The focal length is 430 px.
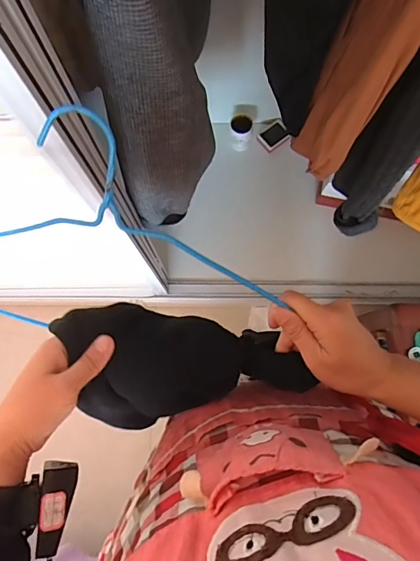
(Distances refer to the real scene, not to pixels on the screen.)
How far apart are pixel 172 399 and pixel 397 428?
8.44 inches

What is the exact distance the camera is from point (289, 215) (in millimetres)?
1461

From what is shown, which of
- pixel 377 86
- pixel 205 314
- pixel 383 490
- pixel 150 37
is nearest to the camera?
pixel 383 490

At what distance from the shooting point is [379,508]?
254 mm

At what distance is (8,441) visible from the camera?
0.336 m

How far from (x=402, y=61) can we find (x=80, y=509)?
1423 mm

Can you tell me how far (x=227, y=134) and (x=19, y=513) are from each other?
126.1 centimetres

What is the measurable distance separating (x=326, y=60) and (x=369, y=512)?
61.4 cm

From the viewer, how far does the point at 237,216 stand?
153.5cm

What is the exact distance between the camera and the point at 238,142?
139.8cm

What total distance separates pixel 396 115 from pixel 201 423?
509 millimetres

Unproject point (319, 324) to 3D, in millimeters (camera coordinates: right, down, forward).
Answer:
(96, 39, 381)

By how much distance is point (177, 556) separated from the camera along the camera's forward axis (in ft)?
0.896

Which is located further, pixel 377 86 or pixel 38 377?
pixel 377 86

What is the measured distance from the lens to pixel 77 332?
15.00 inches

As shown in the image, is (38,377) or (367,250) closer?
(38,377)

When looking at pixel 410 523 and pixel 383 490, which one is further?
pixel 383 490

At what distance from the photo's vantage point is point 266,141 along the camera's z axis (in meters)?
1.380

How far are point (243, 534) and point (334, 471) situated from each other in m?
0.077

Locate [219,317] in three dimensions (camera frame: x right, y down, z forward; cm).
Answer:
(3.0, 11.6, 135.5)

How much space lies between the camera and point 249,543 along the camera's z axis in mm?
264

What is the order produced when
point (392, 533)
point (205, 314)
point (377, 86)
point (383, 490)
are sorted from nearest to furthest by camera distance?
point (392, 533), point (383, 490), point (377, 86), point (205, 314)

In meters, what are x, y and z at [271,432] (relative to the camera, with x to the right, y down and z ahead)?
(0.053, 0.130, 0.373)
